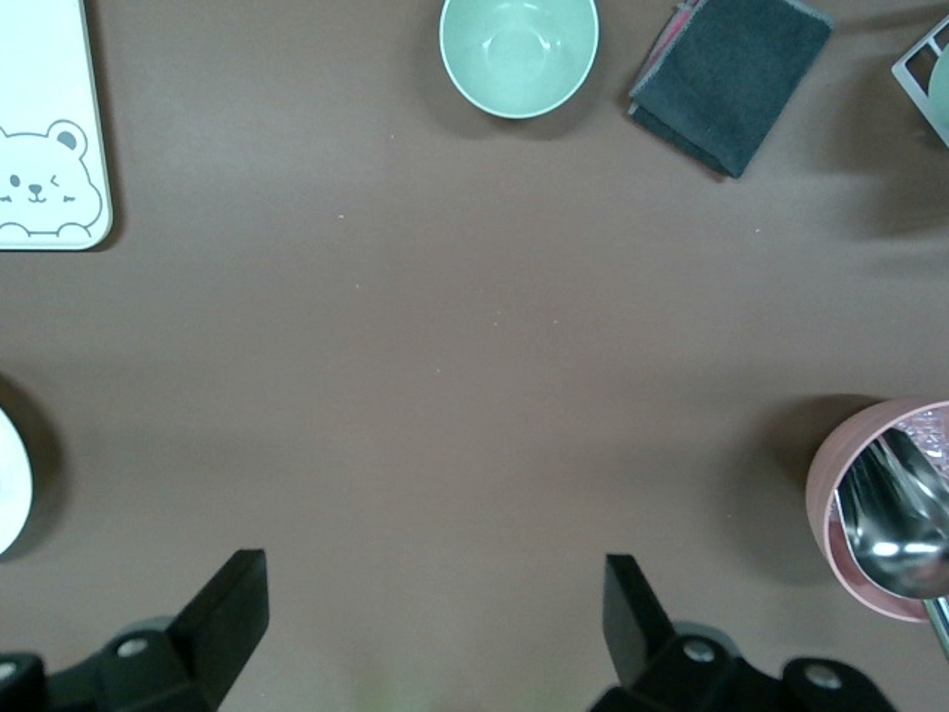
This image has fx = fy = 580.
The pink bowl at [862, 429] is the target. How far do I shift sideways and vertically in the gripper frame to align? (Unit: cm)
Move 33.1 centimetres to the right and 3.4 centimetres down.

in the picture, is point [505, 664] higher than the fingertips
No.

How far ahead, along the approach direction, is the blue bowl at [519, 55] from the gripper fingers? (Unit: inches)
Around 13.8 inches to go.

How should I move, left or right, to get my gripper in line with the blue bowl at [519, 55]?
Right!

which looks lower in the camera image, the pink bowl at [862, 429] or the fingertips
In the camera image, the fingertips appear lower than the pink bowl at [862, 429].

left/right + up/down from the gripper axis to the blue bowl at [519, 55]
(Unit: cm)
To line the gripper up with the blue bowl at [519, 55] in its own frame, it should move 4.9 centimetres to the right and 27.6 centimetres up.

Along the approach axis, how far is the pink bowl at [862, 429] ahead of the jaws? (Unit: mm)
301 millimetres from the fingertips.

